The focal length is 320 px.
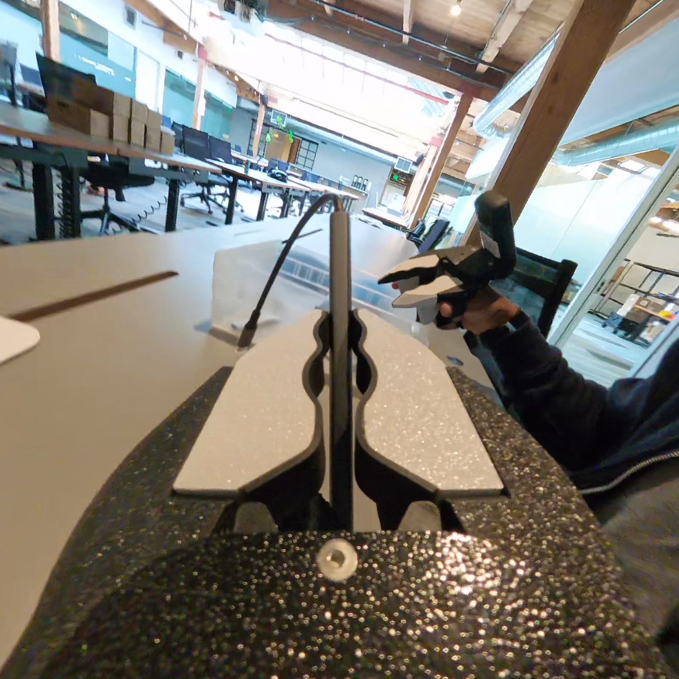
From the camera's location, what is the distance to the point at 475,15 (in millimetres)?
4268

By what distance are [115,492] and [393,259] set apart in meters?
1.545

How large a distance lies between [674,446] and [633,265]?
250.93 inches

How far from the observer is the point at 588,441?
1.410ft

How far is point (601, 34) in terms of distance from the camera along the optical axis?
1.287 m

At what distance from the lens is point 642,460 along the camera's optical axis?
1.070ft

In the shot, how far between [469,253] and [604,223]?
3343 millimetres

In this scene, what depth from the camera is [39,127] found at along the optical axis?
153.8cm

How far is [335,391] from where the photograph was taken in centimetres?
12.4

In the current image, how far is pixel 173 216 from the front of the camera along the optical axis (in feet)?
9.990

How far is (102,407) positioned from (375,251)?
1414mm

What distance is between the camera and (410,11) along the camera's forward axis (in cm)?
425.0

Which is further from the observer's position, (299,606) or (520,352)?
(520,352)

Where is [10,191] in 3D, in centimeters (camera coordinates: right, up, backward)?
(-293.8, 132.8, -291.6)

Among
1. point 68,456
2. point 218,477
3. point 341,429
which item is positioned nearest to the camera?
point 218,477

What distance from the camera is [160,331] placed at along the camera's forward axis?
0.390 metres

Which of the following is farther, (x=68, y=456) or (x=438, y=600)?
(x=68, y=456)

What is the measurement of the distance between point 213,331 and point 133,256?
262 mm

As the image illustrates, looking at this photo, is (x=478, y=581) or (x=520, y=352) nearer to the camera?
(x=478, y=581)

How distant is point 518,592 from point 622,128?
17.868 feet

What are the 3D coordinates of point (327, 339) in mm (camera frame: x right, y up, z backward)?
(-4, 0, -124)

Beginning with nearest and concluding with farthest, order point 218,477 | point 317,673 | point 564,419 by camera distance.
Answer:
point 317,673
point 218,477
point 564,419

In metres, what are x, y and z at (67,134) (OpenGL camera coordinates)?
(-1.371, 1.036, -1.644)
